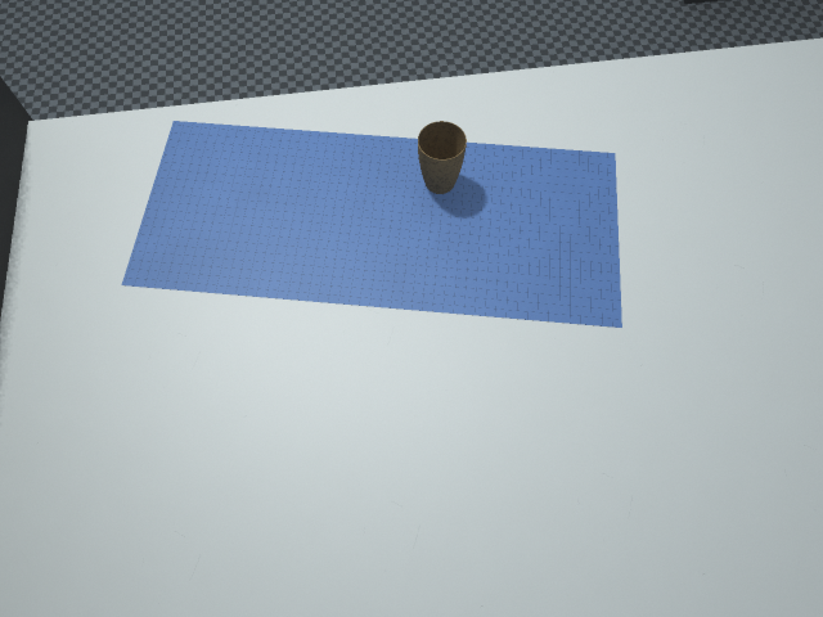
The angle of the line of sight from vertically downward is 26 degrees.
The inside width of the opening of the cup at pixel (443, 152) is 0.06 m.
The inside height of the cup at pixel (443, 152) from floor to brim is 0.09 m.
